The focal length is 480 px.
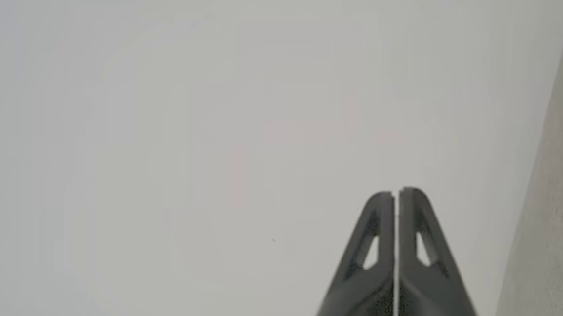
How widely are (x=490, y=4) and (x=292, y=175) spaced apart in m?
0.305

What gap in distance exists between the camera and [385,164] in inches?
22.90

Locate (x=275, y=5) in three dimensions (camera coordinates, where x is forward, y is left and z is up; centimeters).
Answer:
(51.5, 0.6, 16.1)

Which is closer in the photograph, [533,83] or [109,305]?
[533,83]

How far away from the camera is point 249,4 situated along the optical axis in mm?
519

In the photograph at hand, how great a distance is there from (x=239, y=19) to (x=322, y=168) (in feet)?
0.651

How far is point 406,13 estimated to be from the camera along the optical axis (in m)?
0.493

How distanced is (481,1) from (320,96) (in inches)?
8.10

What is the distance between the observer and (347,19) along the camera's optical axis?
508mm

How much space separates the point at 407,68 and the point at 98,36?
334mm

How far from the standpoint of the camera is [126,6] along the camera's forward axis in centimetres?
54.1

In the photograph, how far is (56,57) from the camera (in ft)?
1.893

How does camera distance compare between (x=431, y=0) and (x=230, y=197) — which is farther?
(x=230, y=197)

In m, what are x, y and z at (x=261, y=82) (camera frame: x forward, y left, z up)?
(0.557, 0.021, 0.084)

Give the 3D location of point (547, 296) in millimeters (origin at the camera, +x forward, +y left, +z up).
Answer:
(355, -207, -111)

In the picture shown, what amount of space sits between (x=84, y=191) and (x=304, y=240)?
27.3cm

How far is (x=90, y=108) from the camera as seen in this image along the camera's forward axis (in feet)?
1.968

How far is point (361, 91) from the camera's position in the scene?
543 mm

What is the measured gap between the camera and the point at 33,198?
26.09 inches

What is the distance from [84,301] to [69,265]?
0.060m

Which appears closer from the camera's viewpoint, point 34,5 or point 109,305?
point 34,5
